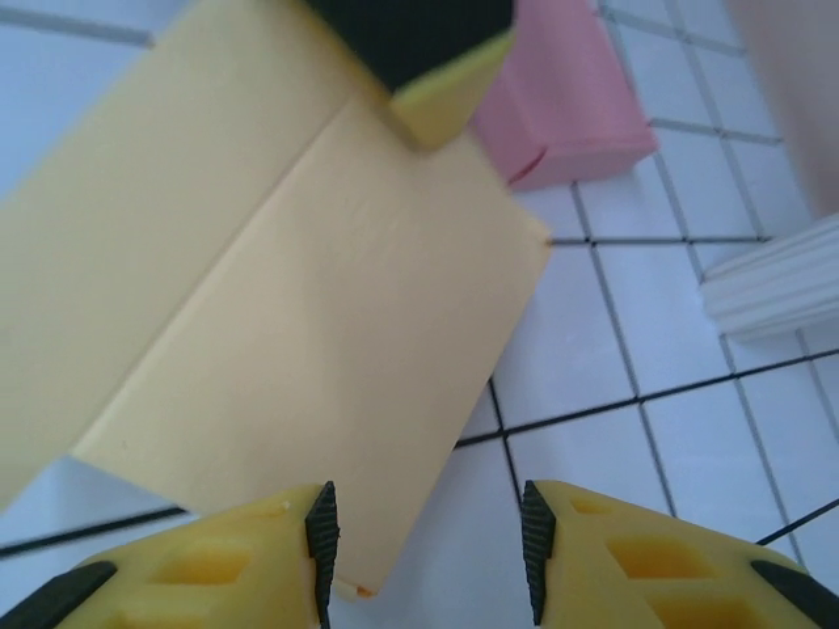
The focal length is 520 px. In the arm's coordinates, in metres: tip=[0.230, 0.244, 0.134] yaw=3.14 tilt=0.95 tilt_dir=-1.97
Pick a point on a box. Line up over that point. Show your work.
Box: pixel (302, 328)
Where the gripper would land: (274, 523)
Offset right in the image ≈ -0.015 m (as if seen from straight overhead; perspective puts the point's pixel right of the landing spot)
Offset up in the image ≈ 0.047 m
Image right, in the arm's axes = (cos(yaw), sin(yaw)) = (cos(3.14), sin(3.14)) = (-1.000, 0.002)
Image up, in the arm's axes = (-sin(yaw), cos(yaw)) = (-0.002, -1.000)
Move = offset right × image right + offset up × image up = -0.015 × (-1.000, 0.002) + 0.047 × (-0.002, -1.000) = (0.015, -0.047) m
Goal = tip + move = (0.230, 0.244) + (0.015, -0.047) = (0.245, 0.197) m
Distance to move = √(0.015² + (-0.047)²) = 0.049 m
Lined up to begin with (within 0.02 m)? 0.049 ≥ 0.02, so no
